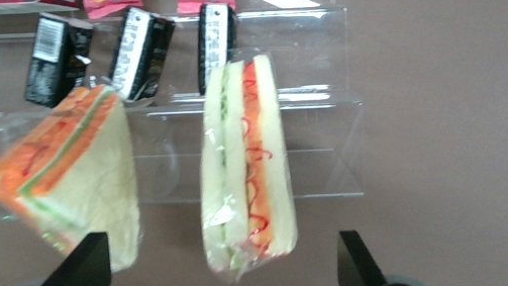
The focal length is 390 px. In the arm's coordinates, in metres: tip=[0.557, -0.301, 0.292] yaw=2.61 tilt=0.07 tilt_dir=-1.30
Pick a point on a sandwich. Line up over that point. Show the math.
Sandwich: pixel (247, 162)
Spot straight below the gripper: (242, 182)
Error right in the picture ≈ 0.002 m
Error up in the picture ≈ 0.010 m
Picture right, in the arm's axes = (cos(yaw), sin(yaw)) = (cos(2.61), sin(2.61)) = (-0.862, 0.507)
Picture up, in the arm's axes = (-sin(yaw), cos(yaw)) = (-0.507, -0.862)
Move = error right * picture right + error up * picture up = 0.002 * (-0.862, 0.507) + 0.010 * (-0.507, -0.862) = (-0.007, -0.008) m
Target = tip + move = (0.557, -0.301) + (-0.007, -0.008) = (0.550, -0.309) m
Distance to move = sqrt((-0.007)^2 + (-0.008)^2) = 0.011 m
Lined up before moving (within 0.02 m)? 0.011 < 0.02, so yes
